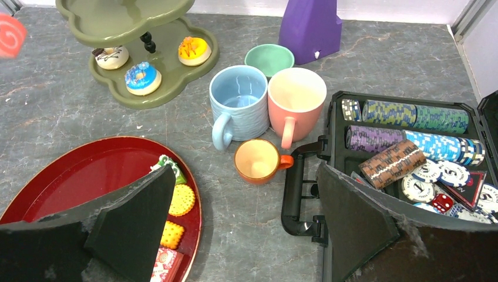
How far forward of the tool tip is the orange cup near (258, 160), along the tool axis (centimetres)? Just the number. 13
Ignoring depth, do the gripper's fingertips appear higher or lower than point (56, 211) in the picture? higher
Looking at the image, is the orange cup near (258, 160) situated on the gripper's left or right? right
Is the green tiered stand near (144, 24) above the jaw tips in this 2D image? yes
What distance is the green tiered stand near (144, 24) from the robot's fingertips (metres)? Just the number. 0.35
